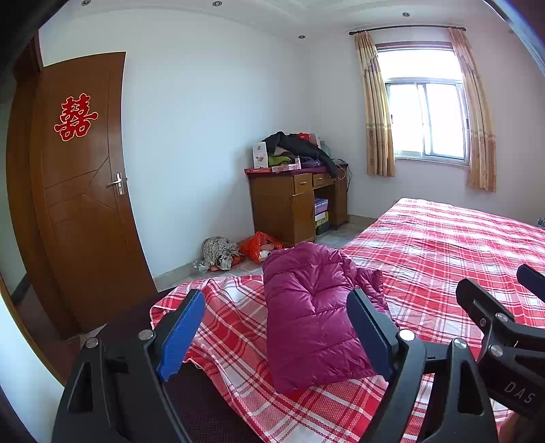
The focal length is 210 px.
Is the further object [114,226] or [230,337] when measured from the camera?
[114,226]

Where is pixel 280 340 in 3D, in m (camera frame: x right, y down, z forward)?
(0.009, 0.155, 0.274)

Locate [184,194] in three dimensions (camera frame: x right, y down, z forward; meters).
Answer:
(-0.737, -0.319, 1.588)

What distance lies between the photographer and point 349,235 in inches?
85.42

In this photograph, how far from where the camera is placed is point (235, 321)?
38.5 centimetres

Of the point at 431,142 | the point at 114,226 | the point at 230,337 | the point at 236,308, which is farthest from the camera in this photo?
the point at 431,142

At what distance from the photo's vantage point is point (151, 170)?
1.35 meters

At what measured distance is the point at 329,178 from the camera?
2.08m

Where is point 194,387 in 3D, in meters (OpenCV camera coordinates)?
(-0.126, 0.244, 0.247)

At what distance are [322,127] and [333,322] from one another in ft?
8.62

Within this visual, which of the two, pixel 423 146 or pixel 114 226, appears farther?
pixel 423 146

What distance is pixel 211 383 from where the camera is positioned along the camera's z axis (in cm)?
25.9

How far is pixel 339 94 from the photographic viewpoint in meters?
2.08

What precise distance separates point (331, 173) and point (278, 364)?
2.02 m

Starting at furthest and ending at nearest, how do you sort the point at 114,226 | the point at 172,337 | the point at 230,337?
the point at 114,226
the point at 230,337
the point at 172,337

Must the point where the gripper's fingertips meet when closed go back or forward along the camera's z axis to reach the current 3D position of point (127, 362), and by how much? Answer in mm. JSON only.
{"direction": "back", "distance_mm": 78}

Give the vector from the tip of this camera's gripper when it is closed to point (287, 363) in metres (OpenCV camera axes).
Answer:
(0.018, 0.140, 0.113)

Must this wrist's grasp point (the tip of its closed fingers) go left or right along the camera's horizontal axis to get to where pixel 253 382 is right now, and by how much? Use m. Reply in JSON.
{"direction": "left", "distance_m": 0.031}

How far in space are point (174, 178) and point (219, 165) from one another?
440 mm

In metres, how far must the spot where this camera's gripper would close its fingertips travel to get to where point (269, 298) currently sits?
0.24

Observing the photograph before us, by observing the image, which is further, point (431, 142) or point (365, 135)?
point (365, 135)

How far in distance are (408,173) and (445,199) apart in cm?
50.1

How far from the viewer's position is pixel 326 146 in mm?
2429

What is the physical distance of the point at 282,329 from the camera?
28.6 centimetres

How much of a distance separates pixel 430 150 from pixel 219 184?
2174 mm

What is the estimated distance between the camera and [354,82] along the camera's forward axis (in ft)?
6.21

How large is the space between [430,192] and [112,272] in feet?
9.56
